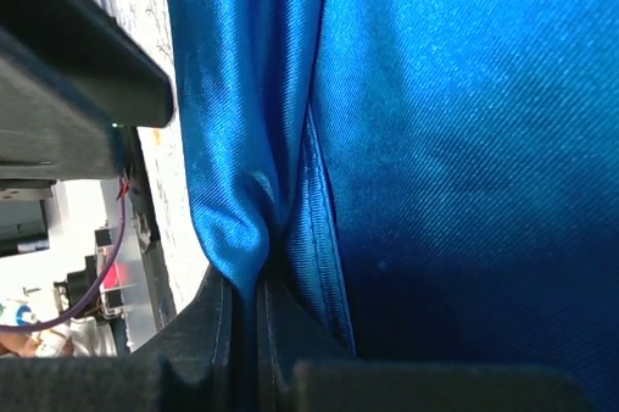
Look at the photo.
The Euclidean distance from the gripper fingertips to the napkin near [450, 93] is 0.09 m.
